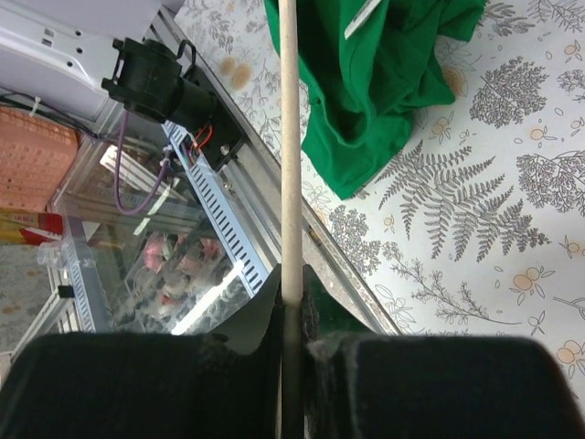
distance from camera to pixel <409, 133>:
13.9 inches.
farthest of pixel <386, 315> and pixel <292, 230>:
Pixel <386, 315>.
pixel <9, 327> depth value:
70.0 inches.
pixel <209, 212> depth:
20.1 inches.
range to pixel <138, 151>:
26.7 inches.
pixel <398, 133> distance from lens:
14.0 inches.
